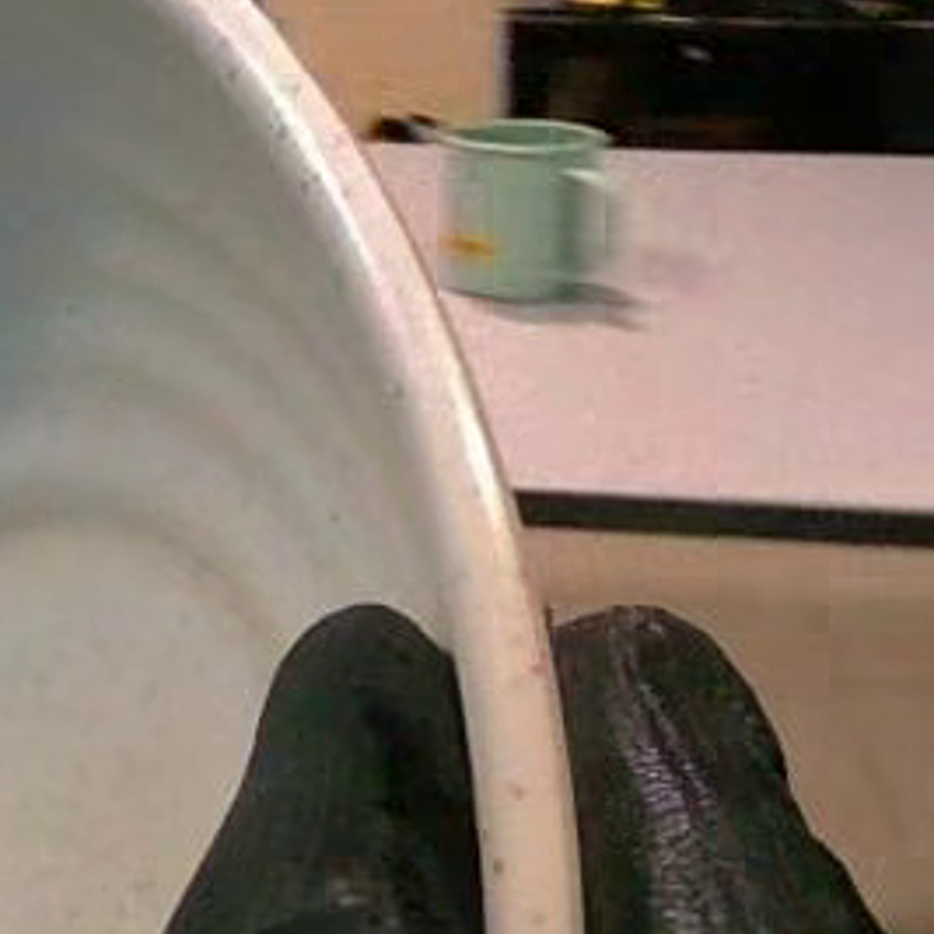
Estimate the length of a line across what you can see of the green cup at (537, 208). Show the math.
Actual size: about 9.3 cm
Edges: (444, 211), (612, 207)
Size in the image = sqrt((612 - 444)^2 + (211 - 207)^2) = 168 px
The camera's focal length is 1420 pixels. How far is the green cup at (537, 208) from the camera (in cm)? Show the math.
Depth = focal length * actual size / size in the image = 1420 * 9.3 / 168 = 78.6 cm
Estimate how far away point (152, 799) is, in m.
0.127
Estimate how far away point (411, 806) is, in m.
0.068
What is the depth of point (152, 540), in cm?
12.5
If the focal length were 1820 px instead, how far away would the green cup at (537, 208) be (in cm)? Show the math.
Depth = focal length * actual size / size in the image = 1820 * 9.3 / 168 = 100.8 cm
